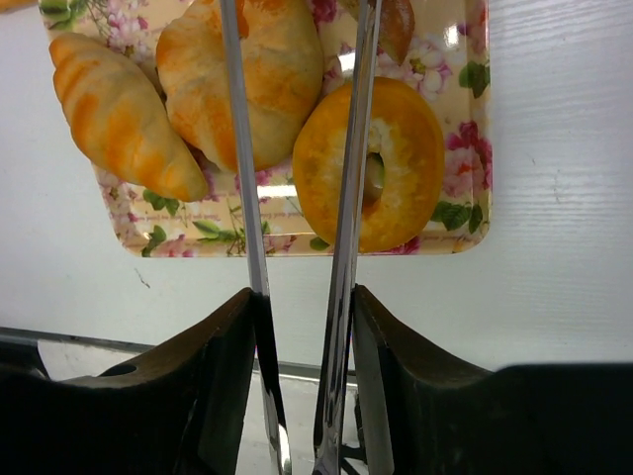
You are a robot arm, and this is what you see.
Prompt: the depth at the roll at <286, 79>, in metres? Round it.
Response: about 0.20 metres

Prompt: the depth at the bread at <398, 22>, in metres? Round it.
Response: about 0.21 metres

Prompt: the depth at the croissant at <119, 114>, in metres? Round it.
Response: about 0.23 metres

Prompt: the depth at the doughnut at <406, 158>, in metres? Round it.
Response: about 0.20 metres

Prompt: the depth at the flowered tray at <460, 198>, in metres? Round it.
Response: about 0.23 metres

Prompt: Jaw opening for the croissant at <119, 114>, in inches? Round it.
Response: about 2 inches

